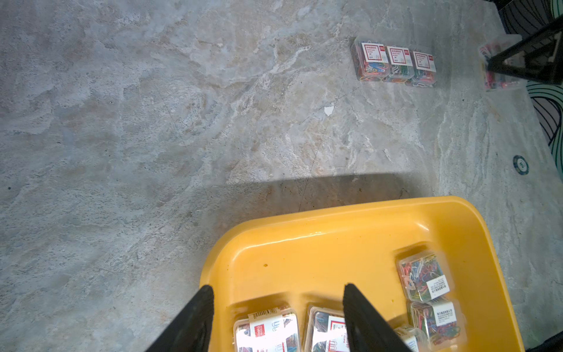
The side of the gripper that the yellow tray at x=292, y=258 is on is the right.
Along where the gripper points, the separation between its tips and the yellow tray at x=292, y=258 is 0.12 m.
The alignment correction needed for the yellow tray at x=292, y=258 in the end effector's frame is 0.02 m to the right and 0.11 m down.
